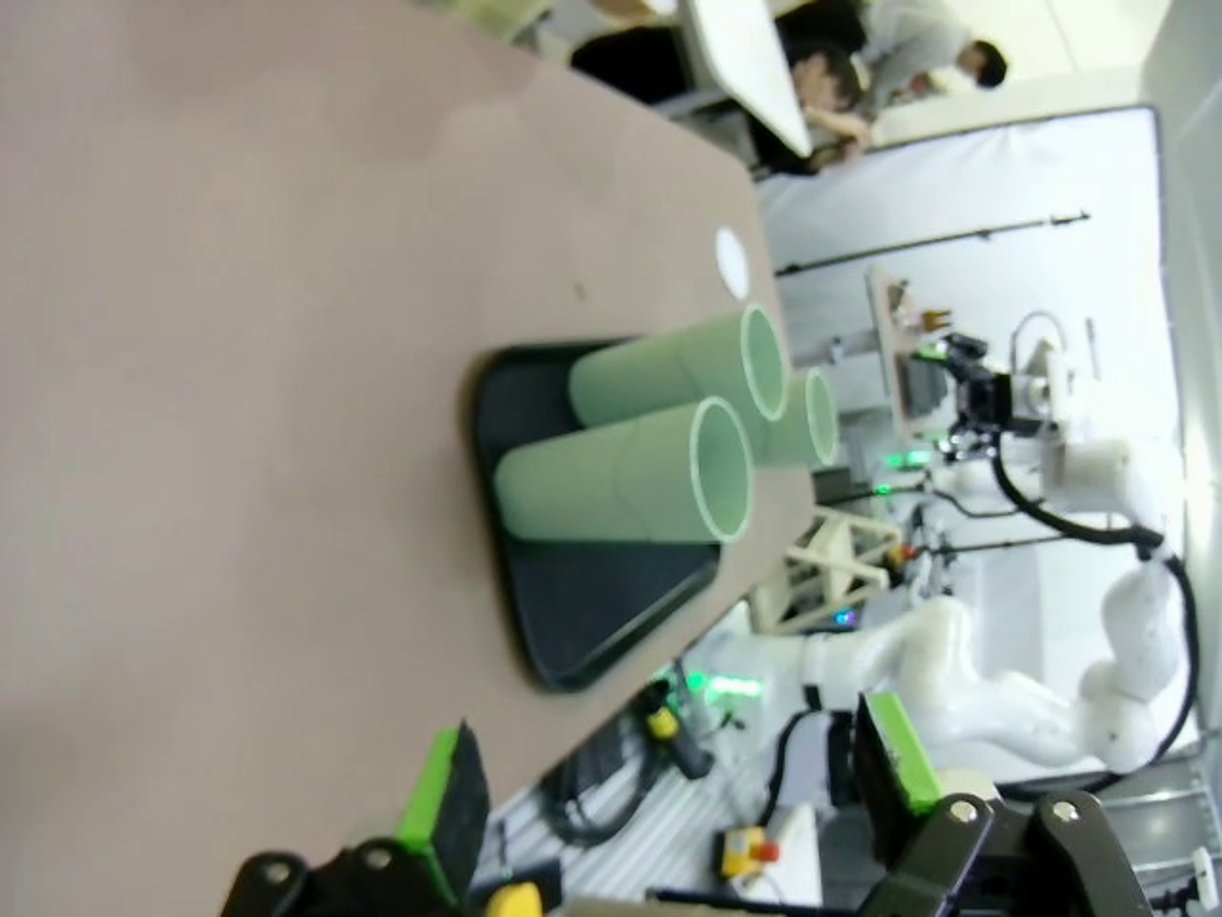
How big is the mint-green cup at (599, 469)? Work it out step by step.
Physical size ≈ 17.1 cm
Edges: (497, 469), (751, 469)
Size in the image = 751 − 497 = 254 px
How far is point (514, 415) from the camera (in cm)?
50.5
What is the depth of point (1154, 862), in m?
2.528
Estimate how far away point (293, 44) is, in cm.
34.9
